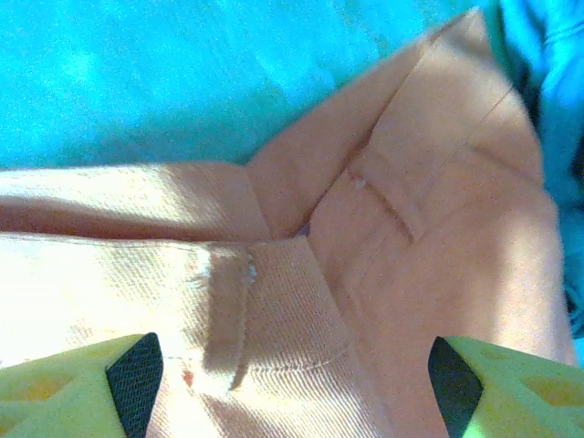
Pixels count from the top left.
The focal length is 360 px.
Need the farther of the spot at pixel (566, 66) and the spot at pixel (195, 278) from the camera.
the spot at pixel (566, 66)
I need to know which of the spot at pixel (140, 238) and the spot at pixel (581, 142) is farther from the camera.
the spot at pixel (581, 142)
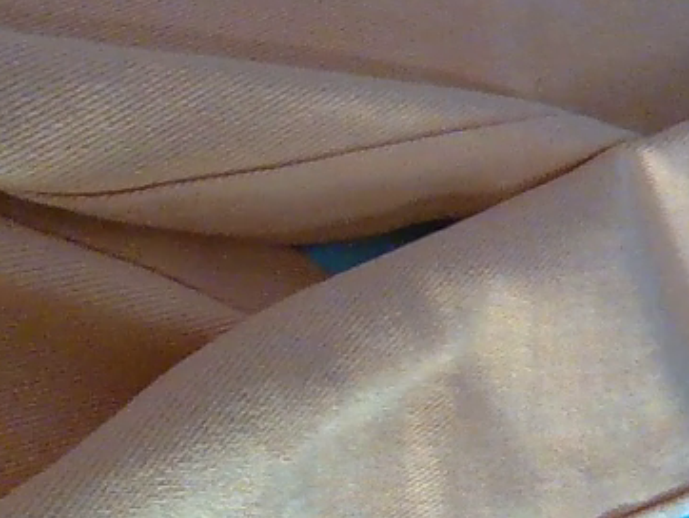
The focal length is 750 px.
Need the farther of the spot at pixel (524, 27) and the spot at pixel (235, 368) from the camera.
the spot at pixel (524, 27)
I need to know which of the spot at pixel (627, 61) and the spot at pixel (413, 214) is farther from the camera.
the spot at pixel (627, 61)
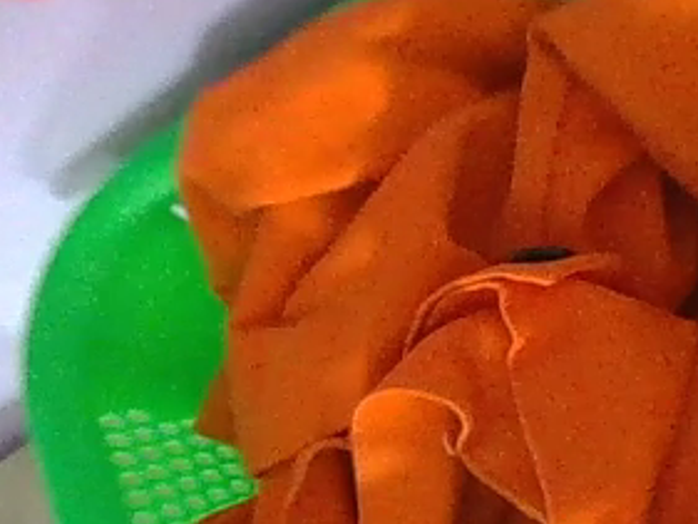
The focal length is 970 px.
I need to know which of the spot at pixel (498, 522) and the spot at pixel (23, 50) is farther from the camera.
the spot at pixel (23, 50)
